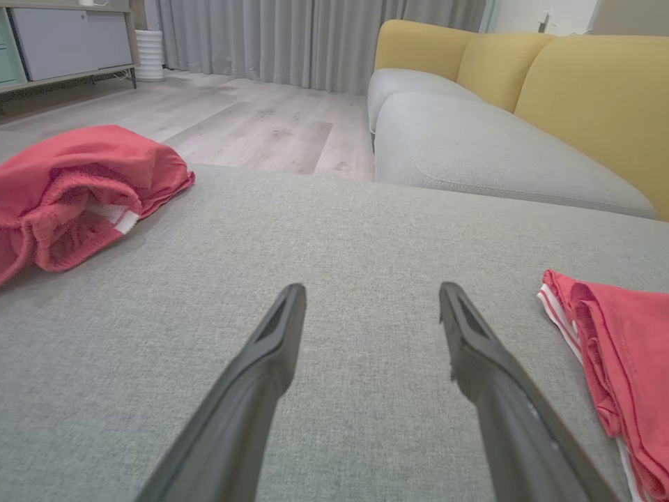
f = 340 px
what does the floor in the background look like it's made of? It looks like wood or wood-effect planks.
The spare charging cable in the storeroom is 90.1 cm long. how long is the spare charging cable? 90.1 cm
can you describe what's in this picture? A gripper's two fingers reach over a grey fabric surface with red cloth items on either side, in a room with a sofa, a cabinet and curtains.
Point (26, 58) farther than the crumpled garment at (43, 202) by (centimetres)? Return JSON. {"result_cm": 149.0}
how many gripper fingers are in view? Two gripper fingers are in view.
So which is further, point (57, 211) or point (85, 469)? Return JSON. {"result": "point (57, 211)"}
